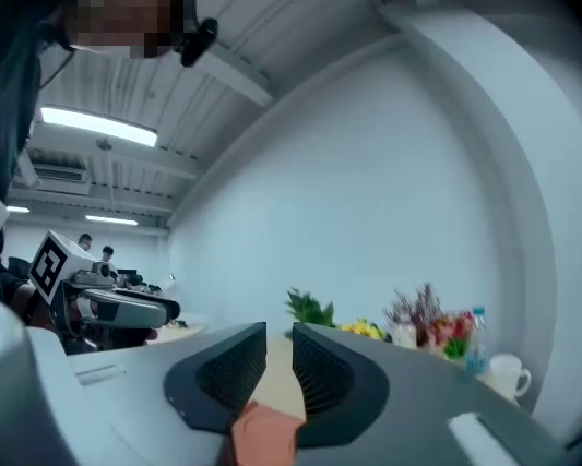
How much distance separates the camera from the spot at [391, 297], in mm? That's 762 millimetres.
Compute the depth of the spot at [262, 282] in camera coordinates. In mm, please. 1418 millimetres from the camera.
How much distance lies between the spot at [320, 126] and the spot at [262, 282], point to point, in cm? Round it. Roughly 137 centimetres.
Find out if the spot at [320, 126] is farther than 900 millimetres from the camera yep
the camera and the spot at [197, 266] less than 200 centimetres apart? nope
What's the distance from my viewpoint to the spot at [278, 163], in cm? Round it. The spot at [278, 163] sits about 139 centimetres away.
